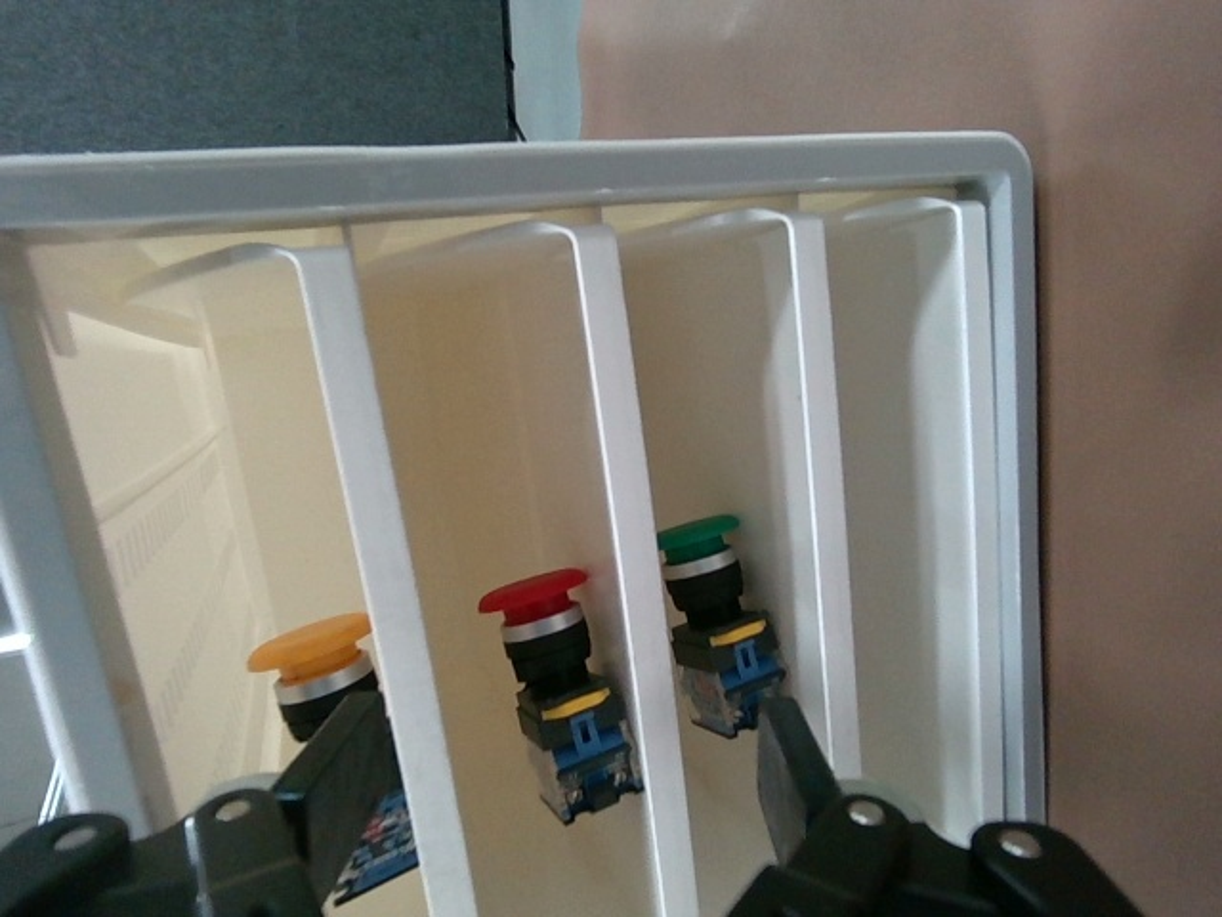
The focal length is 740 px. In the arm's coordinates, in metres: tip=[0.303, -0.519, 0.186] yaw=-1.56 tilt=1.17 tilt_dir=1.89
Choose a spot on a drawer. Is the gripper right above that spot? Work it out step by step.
Drawer: pixel (411, 629)
Where the gripper would land: (1128, 562)
Offset right in the picture ≈ -0.032 m
Offset up in the picture ≈ 0.018 m, after correcting for the viewing angle (in raw pixels, the point is below the landing spot)
Picture right, in the arm's axes = (cos(yaw), sin(yaw)) = (cos(-1.56), sin(-1.56)) = (0.011, -1.000)
Picture up, in the arm's axes = (-sin(yaw), cos(yaw)) = (1.000, 0.011)
Move = offset right × picture right + offset up × picture up = -0.032 × (0.011, -1.000) + 0.018 × (1.000, 0.011) = (0.018, 0.032) m
Goal = tip + move = (0.303, -0.519) + (0.018, 0.032) = (0.321, -0.487) m
Length of the move = √(0.018² + 0.032²) = 0.037 m
Lined up (within 0.02 m)? 0.037 ≥ 0.02, so no
